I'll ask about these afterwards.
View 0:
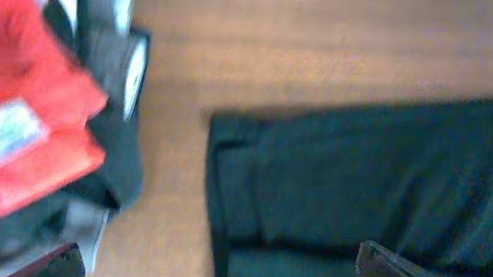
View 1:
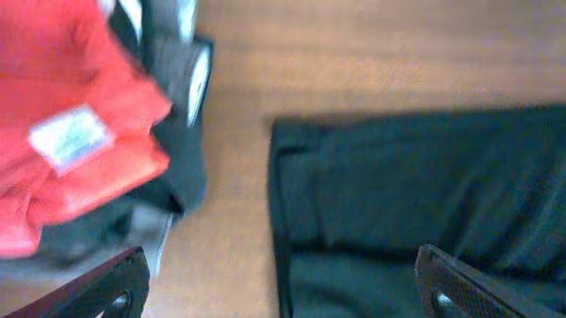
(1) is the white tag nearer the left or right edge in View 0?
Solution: left
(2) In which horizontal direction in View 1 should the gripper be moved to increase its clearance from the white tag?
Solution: right
